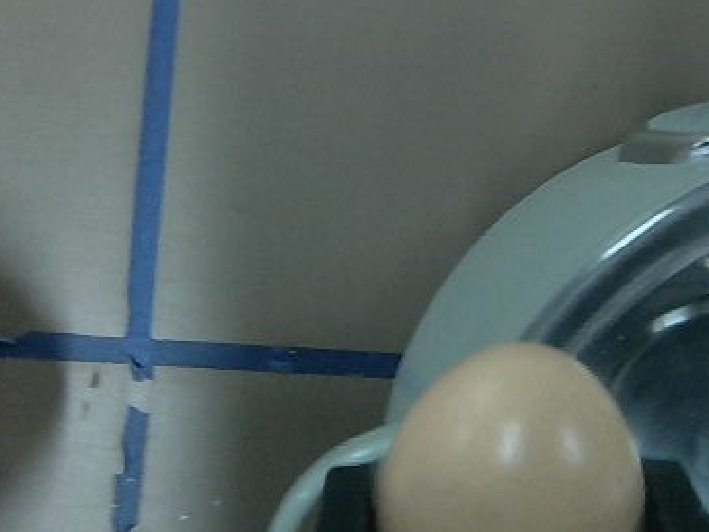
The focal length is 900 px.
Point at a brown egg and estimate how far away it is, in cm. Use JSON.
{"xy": [511, 476], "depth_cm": 13.6}
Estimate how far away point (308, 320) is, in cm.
34.1
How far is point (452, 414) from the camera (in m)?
0.144
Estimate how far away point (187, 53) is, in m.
0.333
